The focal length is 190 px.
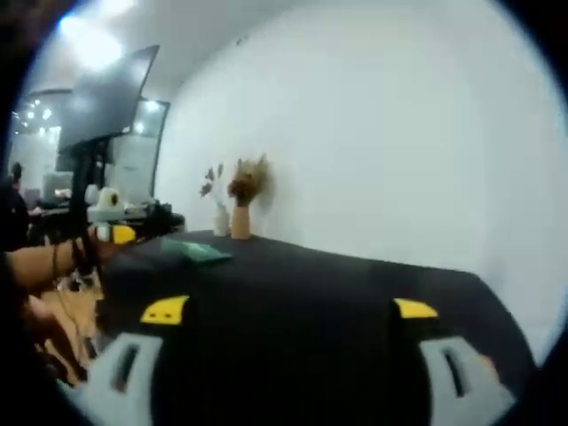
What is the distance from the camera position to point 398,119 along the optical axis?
515 mm

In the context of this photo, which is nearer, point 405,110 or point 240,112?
point 405,110

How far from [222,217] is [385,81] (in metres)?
0.91

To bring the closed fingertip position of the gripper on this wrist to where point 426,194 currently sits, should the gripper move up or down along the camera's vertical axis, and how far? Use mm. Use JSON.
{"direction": "up", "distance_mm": 116}

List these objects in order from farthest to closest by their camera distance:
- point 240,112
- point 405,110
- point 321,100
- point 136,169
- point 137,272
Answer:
point 136,169, point 240,112, point 321,100, point 405,110, point 137,272

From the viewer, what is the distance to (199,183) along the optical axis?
1223 mm

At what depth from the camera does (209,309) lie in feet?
0.83

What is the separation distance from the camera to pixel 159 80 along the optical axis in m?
1.36

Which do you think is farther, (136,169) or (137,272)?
(136,169)

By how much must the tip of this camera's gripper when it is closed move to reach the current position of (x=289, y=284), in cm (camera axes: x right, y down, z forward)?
(-1.7, 9.8, 25.6)

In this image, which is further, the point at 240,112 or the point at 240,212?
the point at 240,112

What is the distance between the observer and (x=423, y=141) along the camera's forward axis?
1.549 ft

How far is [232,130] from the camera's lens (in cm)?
100.2

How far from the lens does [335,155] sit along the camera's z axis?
2.157ft

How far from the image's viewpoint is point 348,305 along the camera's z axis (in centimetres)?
29.8

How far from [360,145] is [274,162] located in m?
0.39

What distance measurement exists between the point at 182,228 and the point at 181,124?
3.469ft

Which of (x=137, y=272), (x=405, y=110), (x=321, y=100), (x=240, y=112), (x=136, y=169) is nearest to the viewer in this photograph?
(x=137, y=272)

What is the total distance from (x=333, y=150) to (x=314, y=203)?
0.22 metres

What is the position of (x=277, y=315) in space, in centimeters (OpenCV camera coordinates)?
(-2.4, 16.1, 26.3)

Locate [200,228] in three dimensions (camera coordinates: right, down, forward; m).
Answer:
(-0.667, 0.108, 1.231)

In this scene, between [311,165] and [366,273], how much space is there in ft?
1.50

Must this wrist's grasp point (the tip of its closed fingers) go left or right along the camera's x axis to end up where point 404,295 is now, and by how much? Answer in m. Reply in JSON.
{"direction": "right", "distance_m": 0.227}

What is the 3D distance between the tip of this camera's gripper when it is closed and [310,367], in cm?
12.0

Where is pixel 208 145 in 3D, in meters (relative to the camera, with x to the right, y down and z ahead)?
(-0.596, -0.486, 1.162)

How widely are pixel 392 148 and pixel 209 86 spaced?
1550mm

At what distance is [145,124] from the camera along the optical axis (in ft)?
5.58
